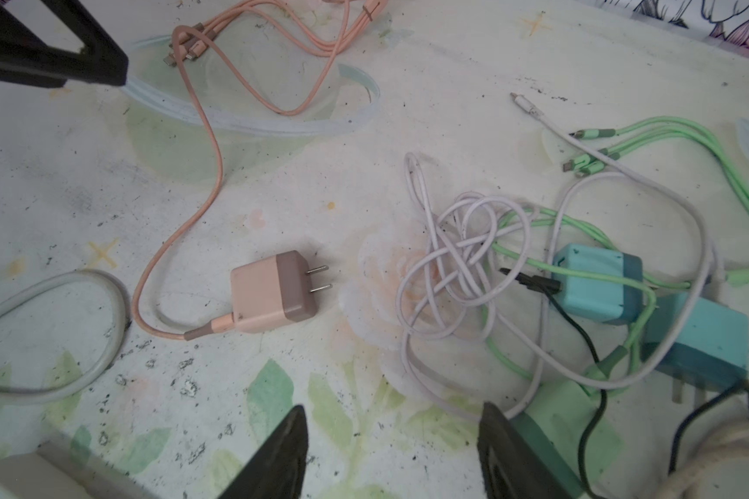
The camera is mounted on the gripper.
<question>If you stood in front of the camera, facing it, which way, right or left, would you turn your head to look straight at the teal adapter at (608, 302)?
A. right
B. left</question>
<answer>B.</answer>
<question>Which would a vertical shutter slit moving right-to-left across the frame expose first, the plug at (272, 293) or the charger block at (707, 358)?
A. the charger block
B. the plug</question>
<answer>A.</answer>
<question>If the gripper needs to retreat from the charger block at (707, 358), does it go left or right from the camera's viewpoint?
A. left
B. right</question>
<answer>A.</answer>
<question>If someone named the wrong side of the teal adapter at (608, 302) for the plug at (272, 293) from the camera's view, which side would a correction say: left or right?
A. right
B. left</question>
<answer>B.</answer>
